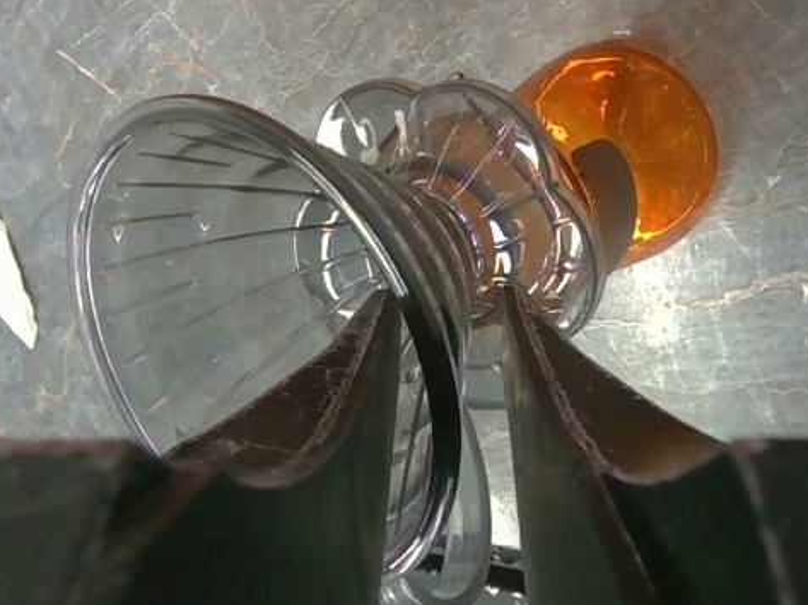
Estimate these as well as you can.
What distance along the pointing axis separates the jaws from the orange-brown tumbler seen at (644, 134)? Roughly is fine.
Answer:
Roughly 0.12 metres
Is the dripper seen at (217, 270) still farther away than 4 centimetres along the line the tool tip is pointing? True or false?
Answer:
False
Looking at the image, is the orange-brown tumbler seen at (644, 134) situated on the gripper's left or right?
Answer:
Right
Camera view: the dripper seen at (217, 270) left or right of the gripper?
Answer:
Left
